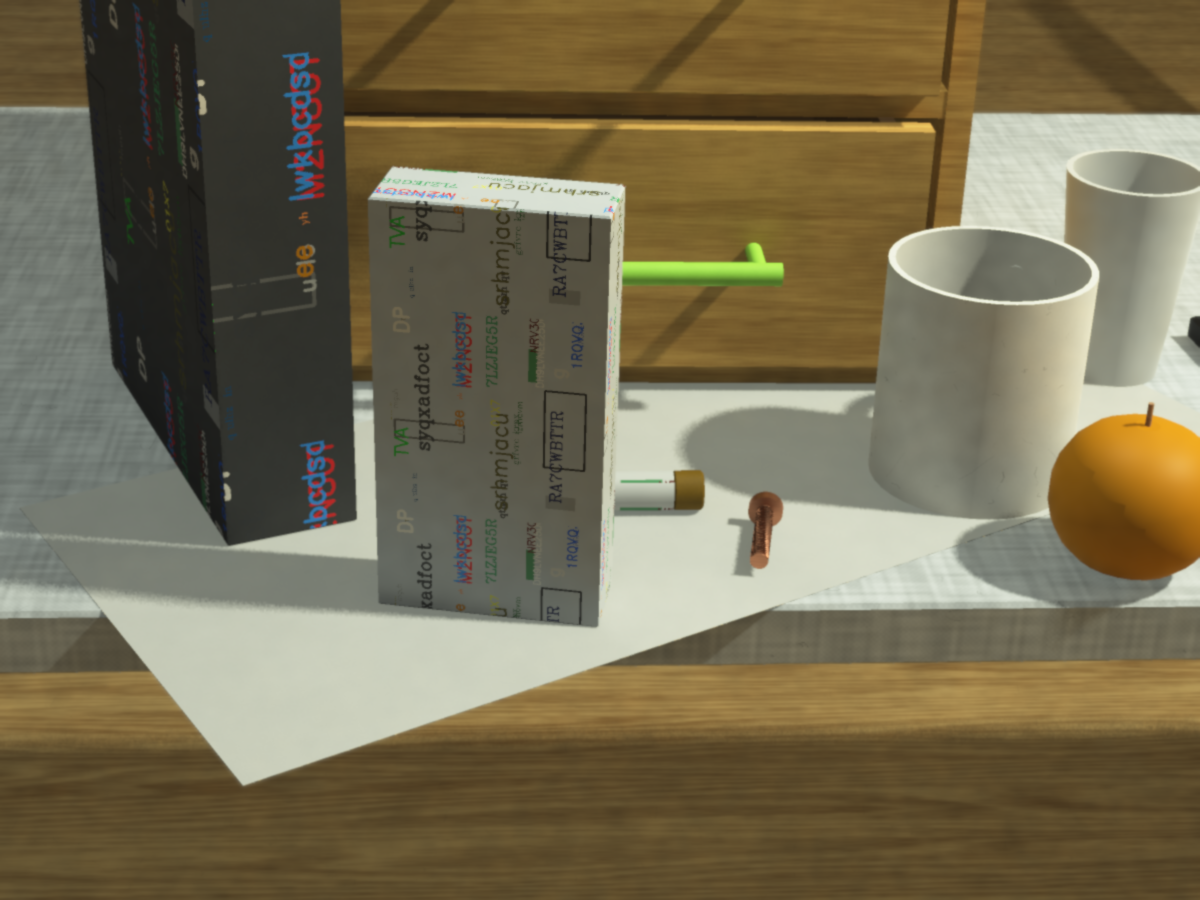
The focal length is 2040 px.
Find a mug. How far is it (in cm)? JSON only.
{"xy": [979, 368], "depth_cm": 87.5}
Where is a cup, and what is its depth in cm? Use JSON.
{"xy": [1131, 252], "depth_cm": 99.4}
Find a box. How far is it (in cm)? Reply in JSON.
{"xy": [495, 391], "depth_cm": 77.8}
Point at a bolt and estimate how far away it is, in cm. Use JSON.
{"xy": [764, 521], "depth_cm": 87.8}
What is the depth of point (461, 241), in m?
0.752
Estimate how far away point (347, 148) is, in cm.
94.9
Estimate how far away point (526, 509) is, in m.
0.799
